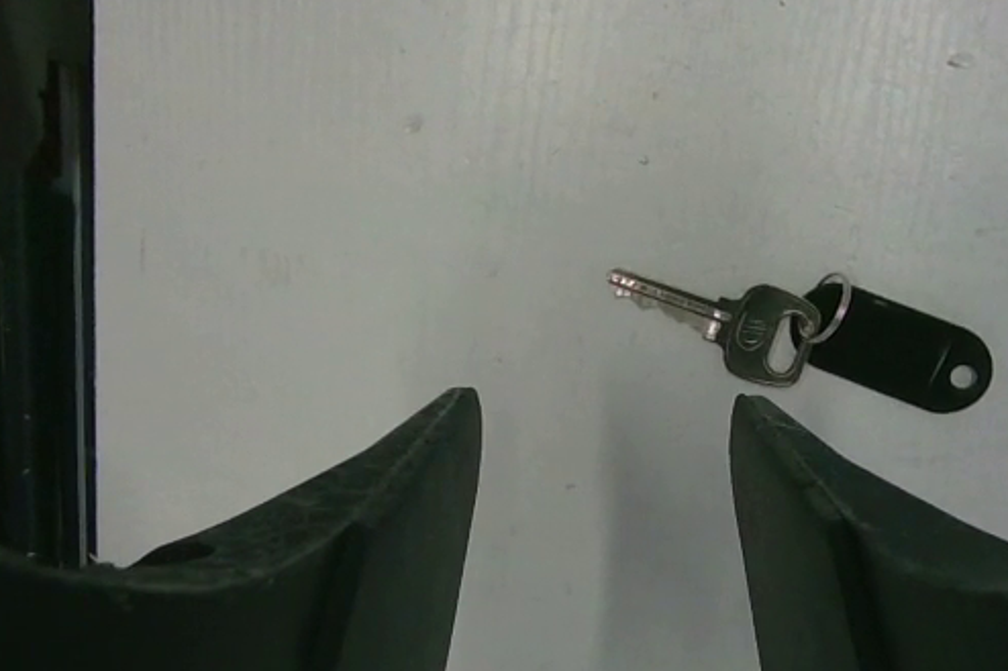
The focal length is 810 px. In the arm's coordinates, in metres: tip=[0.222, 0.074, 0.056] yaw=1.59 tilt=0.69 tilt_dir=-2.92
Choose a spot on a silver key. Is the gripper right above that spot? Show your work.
Silver key: pixel (741, 325)
Where the gripper would land: (642, 345)
Error right in the picture ≈ 0.024 m
Error up in the picture ≈ 0.007 m
Picture right, in the arm's axes = (cos(yaw), sin(yaw)) = (cos(1.59), sin(1.59)) = (-0.019, 1.000)
Picture up, in the arm's axes = (-sin(yaw), cos(yaw)) = (-1.000, -0.019)
Move = error right · picture right + error up · picture up = 0.024 · (-0.019, 1.000) + 0.007 · (-1.000, -0.019) = (-0.007, 0.024) m
New position = tip + move = (0.222, 0.074) + (-0.007, 0.024) = (0.215, 0.098) m
Length of the move = √((-0.007)² + 0.024²) = 0.025 m
Lined up (within 0.02 m)? 0.025 ≥ 0.02, so no
